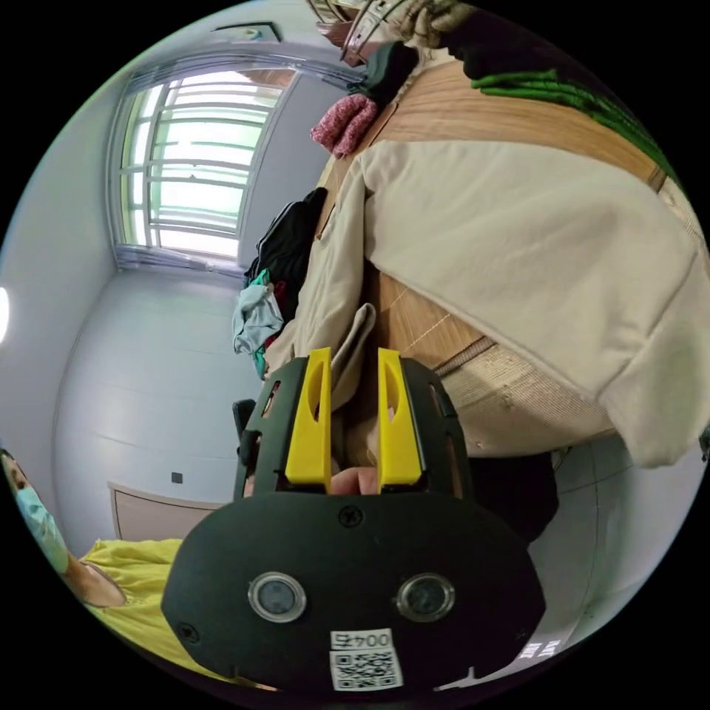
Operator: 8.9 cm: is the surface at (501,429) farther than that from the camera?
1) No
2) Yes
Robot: 2
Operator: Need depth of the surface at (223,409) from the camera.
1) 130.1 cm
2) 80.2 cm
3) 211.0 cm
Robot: 3
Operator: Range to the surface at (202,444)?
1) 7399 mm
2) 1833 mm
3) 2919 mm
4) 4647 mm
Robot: 2
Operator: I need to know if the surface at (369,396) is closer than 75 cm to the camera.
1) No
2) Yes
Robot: 2
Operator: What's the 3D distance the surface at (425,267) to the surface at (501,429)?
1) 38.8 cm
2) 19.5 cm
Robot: 2
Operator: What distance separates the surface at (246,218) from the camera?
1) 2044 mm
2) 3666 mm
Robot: 1
